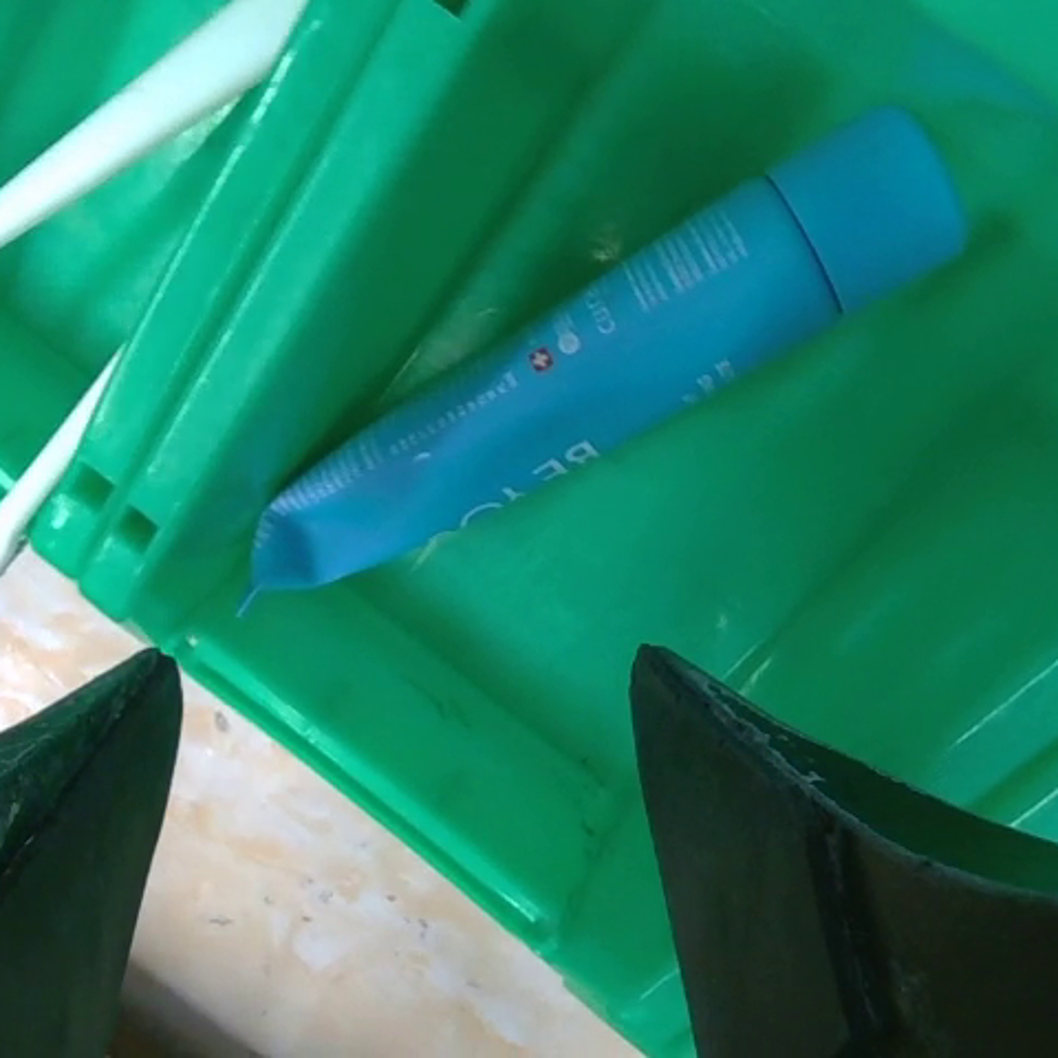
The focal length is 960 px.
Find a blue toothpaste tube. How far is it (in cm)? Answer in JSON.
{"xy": [836, 230], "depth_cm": 15.0}
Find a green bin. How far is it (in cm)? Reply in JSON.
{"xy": [990, 534], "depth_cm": 18.0}
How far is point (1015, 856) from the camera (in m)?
0.073
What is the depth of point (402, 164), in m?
0.121
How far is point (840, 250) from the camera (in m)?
0.150
